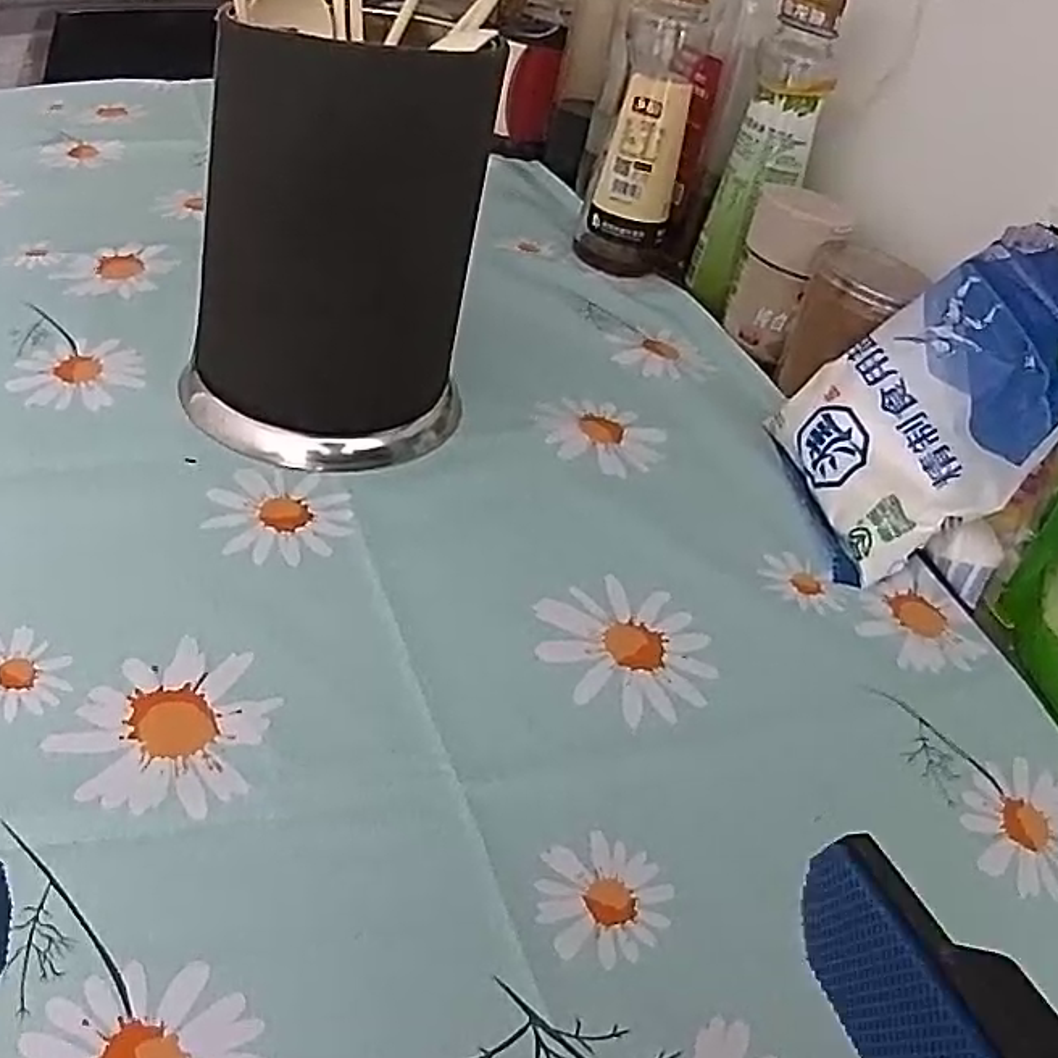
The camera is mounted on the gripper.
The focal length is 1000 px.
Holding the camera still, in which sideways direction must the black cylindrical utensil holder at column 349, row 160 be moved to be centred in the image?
Right
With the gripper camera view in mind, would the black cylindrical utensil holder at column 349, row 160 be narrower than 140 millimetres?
Yes
